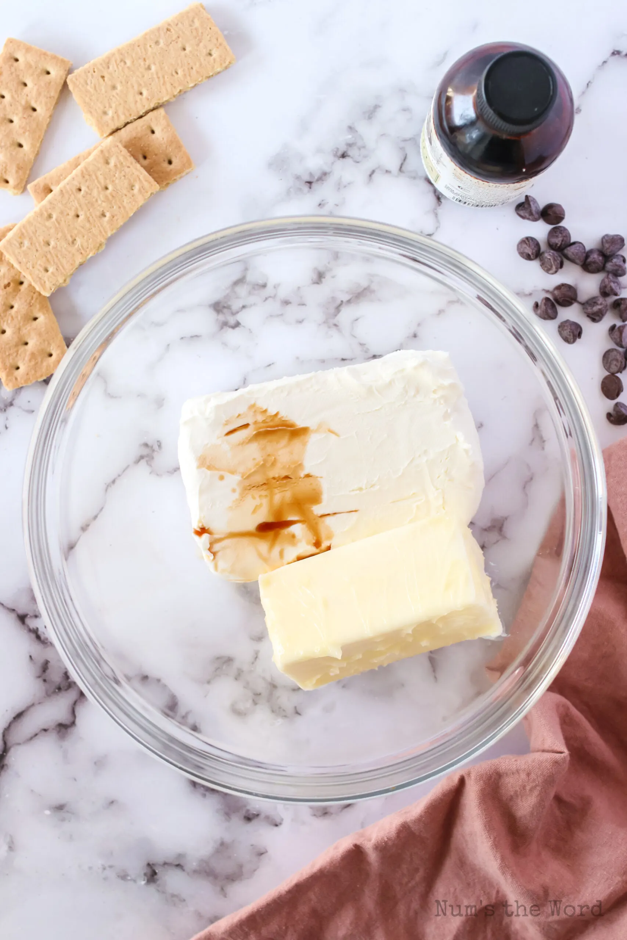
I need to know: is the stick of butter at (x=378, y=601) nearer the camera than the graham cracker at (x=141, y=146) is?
yes
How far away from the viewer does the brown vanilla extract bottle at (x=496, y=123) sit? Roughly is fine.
around 31 centimeters
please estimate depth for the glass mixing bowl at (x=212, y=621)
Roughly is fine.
around 38 centimeters
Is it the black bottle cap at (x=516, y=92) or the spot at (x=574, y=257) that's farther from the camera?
the spot at (x=574, y=257)
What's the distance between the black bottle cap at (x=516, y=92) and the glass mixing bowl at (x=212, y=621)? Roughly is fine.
around 23 centimeters
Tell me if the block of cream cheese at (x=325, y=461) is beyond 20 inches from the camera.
no
